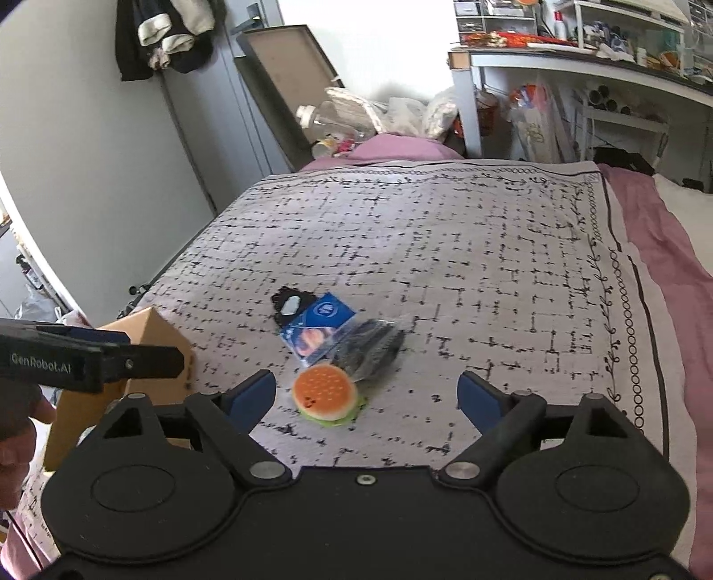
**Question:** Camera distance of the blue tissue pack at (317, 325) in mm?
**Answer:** 327 mm

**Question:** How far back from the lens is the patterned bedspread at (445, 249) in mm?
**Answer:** 399 mm

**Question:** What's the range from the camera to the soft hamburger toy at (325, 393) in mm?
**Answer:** 261 mm

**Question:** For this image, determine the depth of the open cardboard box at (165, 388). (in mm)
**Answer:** 284 mm

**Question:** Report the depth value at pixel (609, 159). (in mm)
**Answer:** 760 mm

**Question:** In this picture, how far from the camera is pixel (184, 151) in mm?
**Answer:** 1430 mm

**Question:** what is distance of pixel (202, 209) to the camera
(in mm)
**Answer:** 1618 mm

